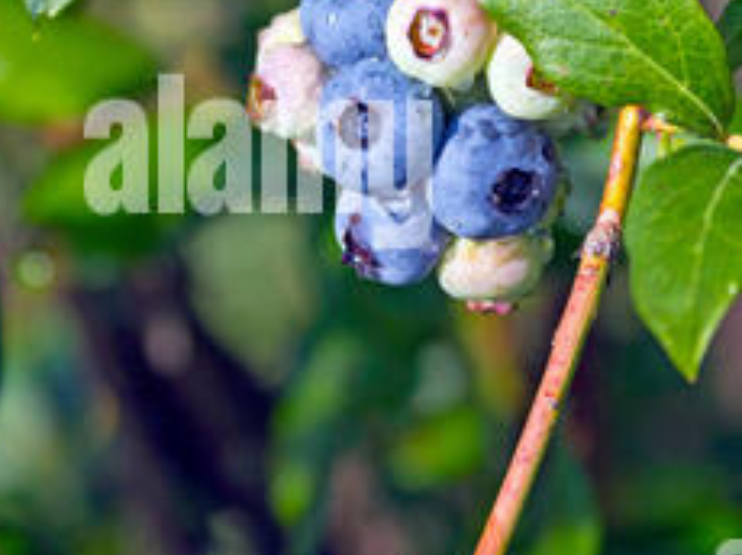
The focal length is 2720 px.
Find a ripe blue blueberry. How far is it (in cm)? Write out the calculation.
Pixel: (379, 127)
Endpoints: (362, 59), (391, 191)
Size in pixels = sqrt((391 - 362)^2 + (191 - 59)^2) = 135 px
Actual size: about 1.4 cm
Distance from the camera = focal length * actual size / size in pixels = 2720 * 1.4 / 135 = 28.2 cm
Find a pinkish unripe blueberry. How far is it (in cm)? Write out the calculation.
Pixel: (285, 82)
Endpoints: (285, 14), (288, 137)
Size in pixels = sqrt((288 - 285)^2 + (137 - 14)^2) = 123 px
Actual size: about 1.4 cm
Distance from the camera = focal length * actual size / size in pixels = 2720 * 1.4 / 123 = 31.0 cm
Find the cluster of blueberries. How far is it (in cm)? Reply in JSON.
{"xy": [430, 43], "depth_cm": 28.1}
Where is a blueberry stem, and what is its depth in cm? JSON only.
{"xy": [514, 482], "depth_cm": 26.9}
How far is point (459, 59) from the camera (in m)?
0.281
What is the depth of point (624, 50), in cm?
27.7
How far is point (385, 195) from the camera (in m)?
0.294
